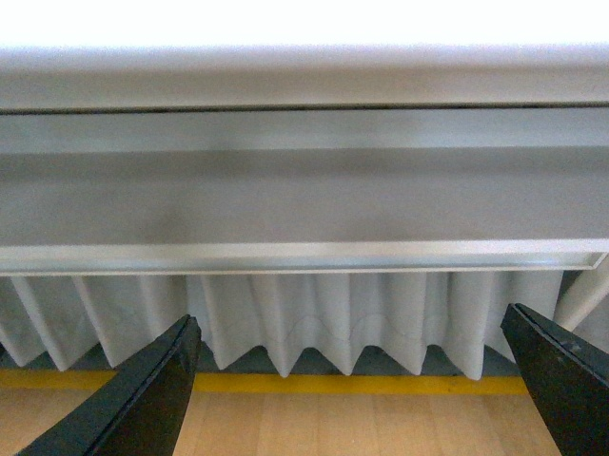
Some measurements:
**Of point (170, 418) and point (453, 360), which one is farther from the camera?**
point (453, 360)

**how far apart point (405, 353) and point (453, 360)
Use millimeters. Just the number.**
105

**When you look at this photo, can you tell me which of the two, point (178, 430) or point (379, 341), is positioned farther away from the camera that took it?**
point (379, 341)

**Estimate depth: point (167, 415). Use millimeters. Just the number.**
82

**Tell me how far into the scene point (405, 353) sits, measured from the camera. Use millimeters. Just the number.**
781

**If I'm looking through this camera, how far away is point (404, 369) (millimeters)? Just the number.**
817

**How long would a straight line from point (170, 418) to point (404, 369) be (millimeters)? Just the number.**
814

**Please give distance of point (178, 430) from point (167, 415). Use millimeters. Just the number.**
8

